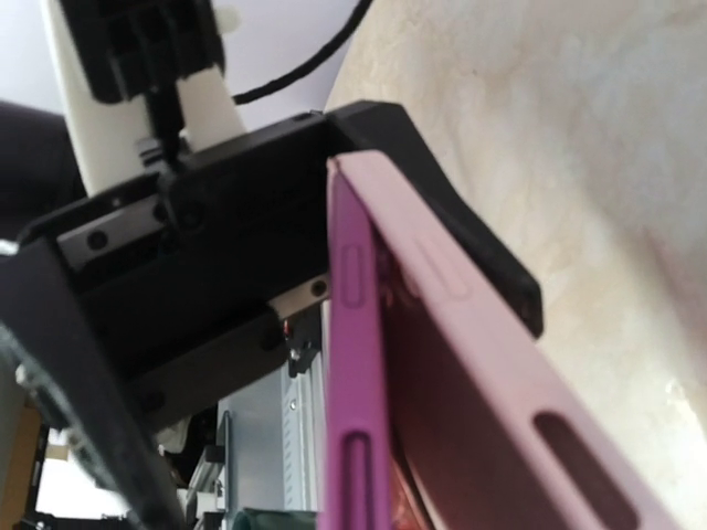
the surface at 116,460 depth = 8.5 cm
the surface at 568,102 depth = 21.3 cm
the surface at 512,457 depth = 6.5 cm
